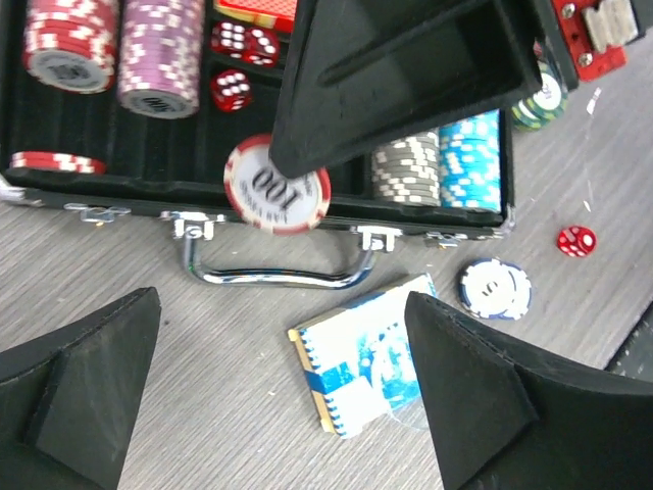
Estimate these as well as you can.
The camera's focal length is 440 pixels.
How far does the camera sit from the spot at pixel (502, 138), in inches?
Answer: Looking through the camera, the spot at pixel (502, 138) is about 11.4 in away.
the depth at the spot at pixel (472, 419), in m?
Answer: The spot at pixel (472, 419) has a depth from the camera of 0.100 m.
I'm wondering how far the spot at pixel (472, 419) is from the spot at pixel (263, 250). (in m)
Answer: From the spot at pixel (263, 250) to the spot at pixel (472, 419) it is 0.183 m.
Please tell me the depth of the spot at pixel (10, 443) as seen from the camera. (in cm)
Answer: The spot at pixel (10, 443) has a depth from the camera of 6.7 cm.
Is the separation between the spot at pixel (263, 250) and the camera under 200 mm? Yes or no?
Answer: No.
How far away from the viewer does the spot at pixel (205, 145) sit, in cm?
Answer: The distance from the camera to the spot at pixel (205, 145) is 23.4 cm.
